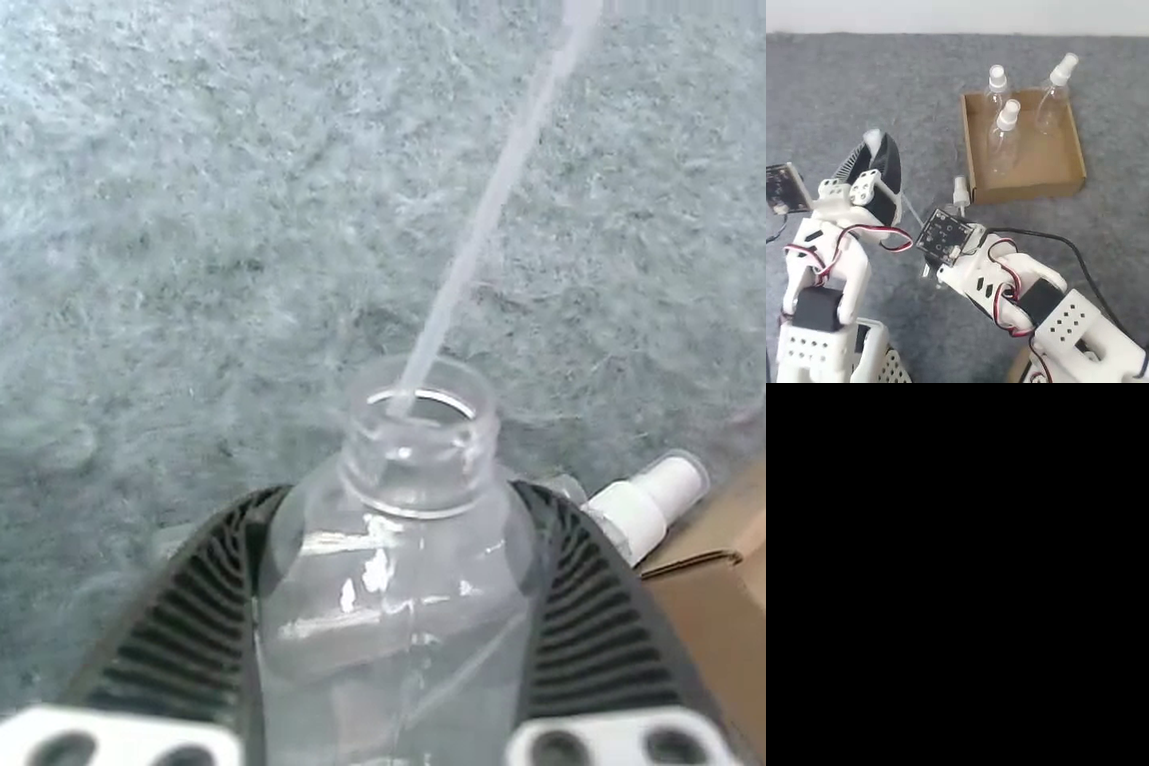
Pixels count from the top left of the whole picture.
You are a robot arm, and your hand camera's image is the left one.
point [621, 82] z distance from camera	30.0 cm
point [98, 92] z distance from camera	24.5 cm
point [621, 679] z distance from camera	8.4 cm
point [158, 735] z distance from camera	7.6 cm
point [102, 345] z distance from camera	21.2 cm
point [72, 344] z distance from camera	21.1 cm
